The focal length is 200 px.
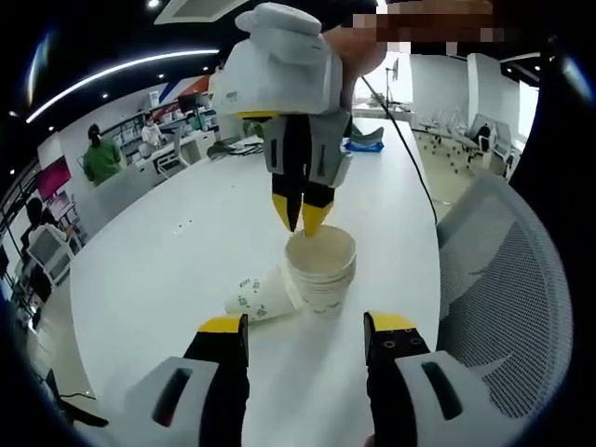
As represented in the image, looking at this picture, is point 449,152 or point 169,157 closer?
point 169,157

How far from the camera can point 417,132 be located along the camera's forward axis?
389.7 cm

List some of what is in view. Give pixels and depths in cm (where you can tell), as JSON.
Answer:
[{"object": "mesh chair", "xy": [507, 307]}, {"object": "white table", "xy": [186, 251], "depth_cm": 38.4}, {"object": "upright paper cup", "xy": [321, 268]}]

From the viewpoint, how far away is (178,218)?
0.51m

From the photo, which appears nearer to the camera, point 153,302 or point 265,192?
point 153,302

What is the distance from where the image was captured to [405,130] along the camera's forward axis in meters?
1.19

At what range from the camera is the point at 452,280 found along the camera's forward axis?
0.32 metres

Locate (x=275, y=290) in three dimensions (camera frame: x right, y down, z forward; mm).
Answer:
(-34, 80, 227)

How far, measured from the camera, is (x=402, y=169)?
0.62 meters

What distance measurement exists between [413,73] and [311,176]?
5347 mm

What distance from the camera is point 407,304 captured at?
239mm

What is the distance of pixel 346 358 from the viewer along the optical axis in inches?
7.68

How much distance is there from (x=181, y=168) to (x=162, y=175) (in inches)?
12.35

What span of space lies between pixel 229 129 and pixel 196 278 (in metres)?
1.57

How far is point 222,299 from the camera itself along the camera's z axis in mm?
282

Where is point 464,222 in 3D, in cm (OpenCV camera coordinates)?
(32.8, -0.4, 30.2)

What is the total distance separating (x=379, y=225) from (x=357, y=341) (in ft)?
0.81
